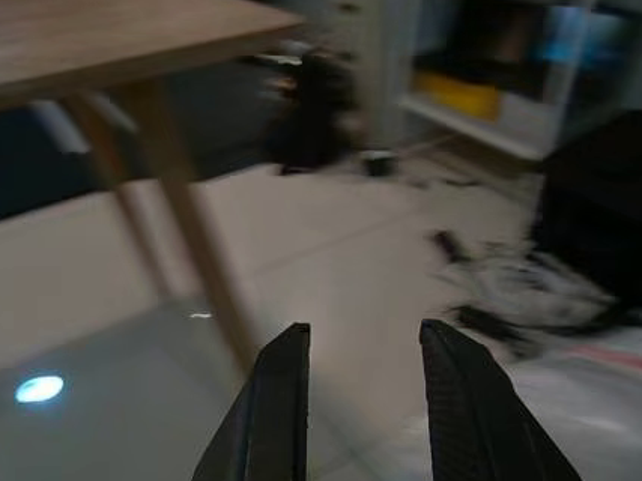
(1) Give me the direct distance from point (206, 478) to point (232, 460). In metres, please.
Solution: 0.004 metres
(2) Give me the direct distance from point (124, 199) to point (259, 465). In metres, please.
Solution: 1.277 metres
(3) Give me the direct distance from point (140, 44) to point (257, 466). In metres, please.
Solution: 0.540 metres
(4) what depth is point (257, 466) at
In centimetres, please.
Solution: 7.2 centimetres
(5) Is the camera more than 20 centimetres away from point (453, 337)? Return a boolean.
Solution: False
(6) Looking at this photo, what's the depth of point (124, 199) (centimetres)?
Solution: 127.7 centimetres
